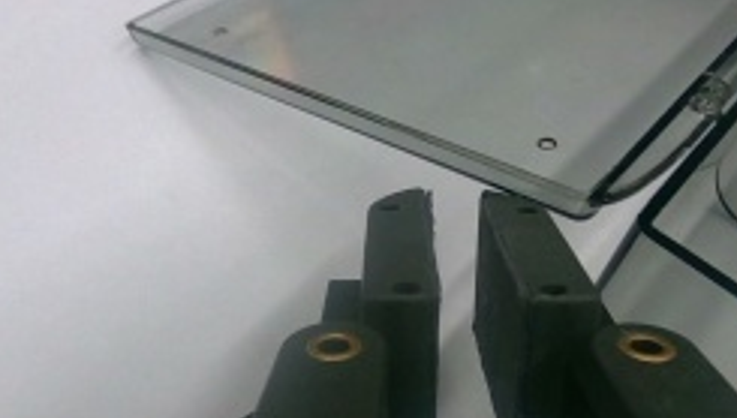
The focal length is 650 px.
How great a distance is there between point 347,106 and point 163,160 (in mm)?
44

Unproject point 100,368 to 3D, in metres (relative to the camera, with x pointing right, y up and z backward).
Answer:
(-0.046, -0.028, -0.114)

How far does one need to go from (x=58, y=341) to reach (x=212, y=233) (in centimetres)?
3.4

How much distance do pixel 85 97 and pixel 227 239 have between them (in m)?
0.05

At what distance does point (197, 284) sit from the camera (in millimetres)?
126

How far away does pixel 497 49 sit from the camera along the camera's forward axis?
0.18 m

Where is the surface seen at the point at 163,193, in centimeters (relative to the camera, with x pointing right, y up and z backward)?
(-4.2, 0.3, -13.9)

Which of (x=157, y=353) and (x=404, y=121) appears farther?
(x=404, y=121)

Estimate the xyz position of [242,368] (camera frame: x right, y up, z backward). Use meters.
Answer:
(-0.022, -0.029, -0.116)

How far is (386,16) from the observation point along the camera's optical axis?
182mm

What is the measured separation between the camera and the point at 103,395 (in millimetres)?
111

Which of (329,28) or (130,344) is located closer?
(130,344)

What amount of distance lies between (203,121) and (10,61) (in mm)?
49

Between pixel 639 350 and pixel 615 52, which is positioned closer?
pixel 639 350

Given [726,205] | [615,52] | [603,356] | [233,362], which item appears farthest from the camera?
[615,52]

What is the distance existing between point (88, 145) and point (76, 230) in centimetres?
2.3

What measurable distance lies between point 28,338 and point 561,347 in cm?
9.3

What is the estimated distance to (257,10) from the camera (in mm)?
179

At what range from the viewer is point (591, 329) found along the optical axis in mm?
76

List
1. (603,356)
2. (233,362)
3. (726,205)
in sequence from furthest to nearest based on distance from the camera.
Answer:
(726,205)
(233,362)
(603,356)

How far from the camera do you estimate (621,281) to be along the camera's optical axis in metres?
0.13

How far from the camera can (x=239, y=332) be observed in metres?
0.12

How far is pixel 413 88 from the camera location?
0.541 feet
